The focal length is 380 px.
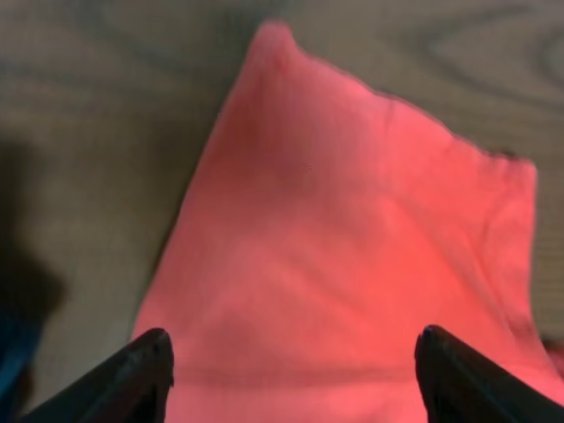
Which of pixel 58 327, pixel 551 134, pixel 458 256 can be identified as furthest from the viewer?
pixel 551 134

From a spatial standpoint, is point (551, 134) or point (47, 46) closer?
point (47, 46)

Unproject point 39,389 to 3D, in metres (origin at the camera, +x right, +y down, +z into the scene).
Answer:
(-0.110, 0.081, 0.176)

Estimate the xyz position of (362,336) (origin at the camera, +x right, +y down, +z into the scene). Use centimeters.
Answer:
(4.4, 6.8, 20.5)

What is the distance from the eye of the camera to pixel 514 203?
234 mm

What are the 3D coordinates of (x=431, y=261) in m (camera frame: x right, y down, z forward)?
(0.087, 0.029, 0.219)

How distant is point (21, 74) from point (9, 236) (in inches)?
3.20

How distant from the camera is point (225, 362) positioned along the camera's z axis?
0.191 metres

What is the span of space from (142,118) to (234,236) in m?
0.078

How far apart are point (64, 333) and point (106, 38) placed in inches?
5.95

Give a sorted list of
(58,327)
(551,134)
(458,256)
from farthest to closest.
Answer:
(551,134)
(458,256)
(58,327)

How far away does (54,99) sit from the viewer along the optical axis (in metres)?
0.195

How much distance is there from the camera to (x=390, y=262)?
8.44 inches

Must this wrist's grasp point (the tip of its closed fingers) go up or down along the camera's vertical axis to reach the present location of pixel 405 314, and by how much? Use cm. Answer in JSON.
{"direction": "down", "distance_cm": 2.4}

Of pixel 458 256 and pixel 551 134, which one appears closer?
pixel 458 256

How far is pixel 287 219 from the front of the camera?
8.18 inches

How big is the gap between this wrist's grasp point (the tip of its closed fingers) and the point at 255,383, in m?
0.112

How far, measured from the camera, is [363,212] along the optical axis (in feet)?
0.709

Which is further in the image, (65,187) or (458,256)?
(458,256)

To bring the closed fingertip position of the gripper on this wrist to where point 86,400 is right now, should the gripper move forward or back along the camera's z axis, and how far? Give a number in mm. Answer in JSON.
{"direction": "back", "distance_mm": 34}

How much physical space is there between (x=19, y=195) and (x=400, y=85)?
21.6cm

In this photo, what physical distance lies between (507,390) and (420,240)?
16.5 centimetres

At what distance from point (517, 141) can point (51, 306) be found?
283 mm

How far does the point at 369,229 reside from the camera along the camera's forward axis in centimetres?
21.5

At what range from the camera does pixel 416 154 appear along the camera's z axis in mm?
227

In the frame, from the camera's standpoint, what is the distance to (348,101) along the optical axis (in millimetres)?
224

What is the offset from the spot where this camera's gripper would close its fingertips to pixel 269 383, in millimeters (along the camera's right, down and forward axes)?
(-8, 54, 98)
